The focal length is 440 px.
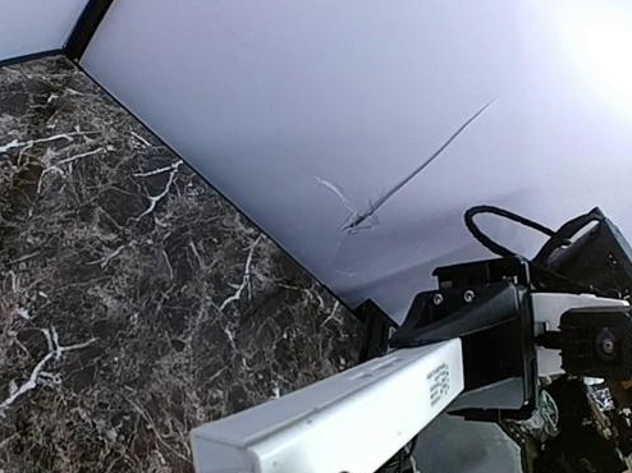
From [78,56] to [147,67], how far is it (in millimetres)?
151

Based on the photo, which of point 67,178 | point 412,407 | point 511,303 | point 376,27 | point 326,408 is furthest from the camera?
point 376,27

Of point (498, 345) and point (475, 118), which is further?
point (475, 118)

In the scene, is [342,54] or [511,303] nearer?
[511,303]

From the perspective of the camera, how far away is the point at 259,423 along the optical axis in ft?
0.329

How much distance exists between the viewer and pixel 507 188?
26.31 inches

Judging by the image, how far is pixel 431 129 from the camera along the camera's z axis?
2.148ft

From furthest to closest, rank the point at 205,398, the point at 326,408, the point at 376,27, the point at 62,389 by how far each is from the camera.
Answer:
the point at 376,27 > the point at 205,398 > the point at 62,389 > the point at 326,408

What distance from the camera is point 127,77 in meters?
0.698

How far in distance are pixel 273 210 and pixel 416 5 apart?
1.360ft

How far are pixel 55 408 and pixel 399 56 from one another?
620mm

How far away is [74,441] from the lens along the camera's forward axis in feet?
0.973

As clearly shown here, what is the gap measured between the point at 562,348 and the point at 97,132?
1.999 ft

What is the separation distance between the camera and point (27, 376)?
30.1 cm

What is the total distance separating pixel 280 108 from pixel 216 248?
0.830 ft

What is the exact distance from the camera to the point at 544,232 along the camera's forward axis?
680mm

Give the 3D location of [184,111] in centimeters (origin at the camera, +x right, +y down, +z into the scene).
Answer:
(-22.2, -21.6, 71.0)

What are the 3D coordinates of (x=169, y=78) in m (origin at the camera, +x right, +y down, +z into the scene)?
(-0.246, -0.272, 0.689)

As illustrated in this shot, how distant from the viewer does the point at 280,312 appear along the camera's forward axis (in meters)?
0.604

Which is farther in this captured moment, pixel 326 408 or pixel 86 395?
pixel 86 395

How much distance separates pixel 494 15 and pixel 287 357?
56.9 cm

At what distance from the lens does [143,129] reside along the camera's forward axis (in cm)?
64.8

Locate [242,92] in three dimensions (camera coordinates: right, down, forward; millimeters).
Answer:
(-117, -234, 681)
